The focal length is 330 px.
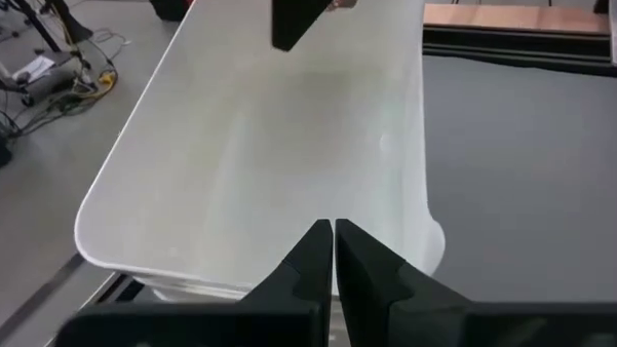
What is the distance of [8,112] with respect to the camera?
92.87 inches

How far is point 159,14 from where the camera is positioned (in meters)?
3.132

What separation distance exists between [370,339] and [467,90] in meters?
0.340

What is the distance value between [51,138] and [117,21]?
1.709 metres

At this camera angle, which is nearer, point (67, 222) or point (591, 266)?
point (591, 266)

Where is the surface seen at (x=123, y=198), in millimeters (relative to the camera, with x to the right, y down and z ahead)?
(-101, 14, 178)

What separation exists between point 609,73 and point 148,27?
3.466 m

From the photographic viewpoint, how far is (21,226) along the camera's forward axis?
1603 mm

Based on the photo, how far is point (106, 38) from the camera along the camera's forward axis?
301.1 centimetres

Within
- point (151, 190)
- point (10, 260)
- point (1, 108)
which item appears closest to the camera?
point (151, 190)

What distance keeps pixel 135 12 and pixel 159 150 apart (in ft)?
12.683

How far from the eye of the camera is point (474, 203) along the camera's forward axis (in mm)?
255

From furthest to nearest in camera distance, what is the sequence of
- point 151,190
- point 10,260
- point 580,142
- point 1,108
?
point 1,108 > point 10,260 > point 580,142 > point 151,190

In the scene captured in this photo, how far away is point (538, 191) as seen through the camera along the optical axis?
252mm

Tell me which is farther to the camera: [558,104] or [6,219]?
[6,219]

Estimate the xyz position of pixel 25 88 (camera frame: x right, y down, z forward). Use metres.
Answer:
(-2.019, -0.603, 2.316)

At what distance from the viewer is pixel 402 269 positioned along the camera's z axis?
0.071 metres

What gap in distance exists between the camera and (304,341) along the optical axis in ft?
0.118

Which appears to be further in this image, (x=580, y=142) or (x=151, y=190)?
(x=580, y=142)

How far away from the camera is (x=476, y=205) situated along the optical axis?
0.253 meters

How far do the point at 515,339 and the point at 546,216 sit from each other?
0.249m

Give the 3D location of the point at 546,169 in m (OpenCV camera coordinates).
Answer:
(0.189, -0.003, 0.263)

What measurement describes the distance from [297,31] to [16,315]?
168.5 centimetres
